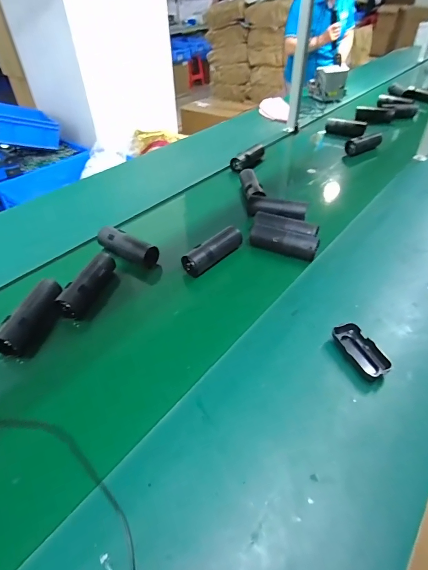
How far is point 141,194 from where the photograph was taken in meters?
1.355

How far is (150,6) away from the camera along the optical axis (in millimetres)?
1898

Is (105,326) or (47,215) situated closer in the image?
(105,326)

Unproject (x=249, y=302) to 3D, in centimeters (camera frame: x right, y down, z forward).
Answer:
(8.9, 4.5, 86.0)

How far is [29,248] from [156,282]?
0.660 metres

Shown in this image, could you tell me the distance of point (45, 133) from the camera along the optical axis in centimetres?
190.9

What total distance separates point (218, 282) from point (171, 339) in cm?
18.7

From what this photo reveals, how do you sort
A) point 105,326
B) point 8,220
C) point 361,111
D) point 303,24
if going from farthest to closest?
point 361,111 > point 303,24 > point 8,220 > point 105,326

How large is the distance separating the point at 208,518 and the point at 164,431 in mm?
129

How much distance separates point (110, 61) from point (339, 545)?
2290 mm

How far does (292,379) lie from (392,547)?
24.2 cm

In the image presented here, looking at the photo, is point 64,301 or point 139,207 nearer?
point 64,301

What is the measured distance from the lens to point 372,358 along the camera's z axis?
58.7cm

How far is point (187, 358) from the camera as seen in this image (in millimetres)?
833

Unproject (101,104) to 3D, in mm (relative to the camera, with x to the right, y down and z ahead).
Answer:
(-654, -1047, 1963)

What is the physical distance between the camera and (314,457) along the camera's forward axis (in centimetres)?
47.8

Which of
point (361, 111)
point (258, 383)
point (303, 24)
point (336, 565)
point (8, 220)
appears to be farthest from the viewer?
point (361, 111)

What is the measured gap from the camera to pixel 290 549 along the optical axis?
1.324 feet

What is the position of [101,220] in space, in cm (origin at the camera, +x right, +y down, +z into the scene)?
(-44.1, -25.3, 132.4)

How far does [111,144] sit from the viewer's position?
206.6cm

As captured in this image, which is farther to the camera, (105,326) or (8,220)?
(8,220)

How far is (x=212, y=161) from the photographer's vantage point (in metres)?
1.344

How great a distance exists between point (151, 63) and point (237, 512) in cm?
235.6
